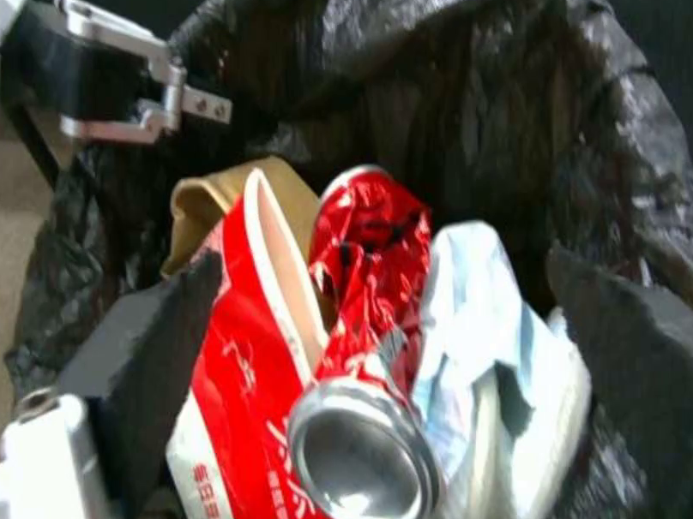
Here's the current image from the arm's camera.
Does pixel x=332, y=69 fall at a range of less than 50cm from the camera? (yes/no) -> Yes.
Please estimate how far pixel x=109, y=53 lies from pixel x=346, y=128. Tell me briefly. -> Measured point to point, pixel x=109, y=53 and pixel x=346, y=128 are 12.9cm apart.
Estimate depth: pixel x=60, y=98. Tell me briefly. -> From where the picture was taken, pixel x=60, y=98 is about 18.7cm away.
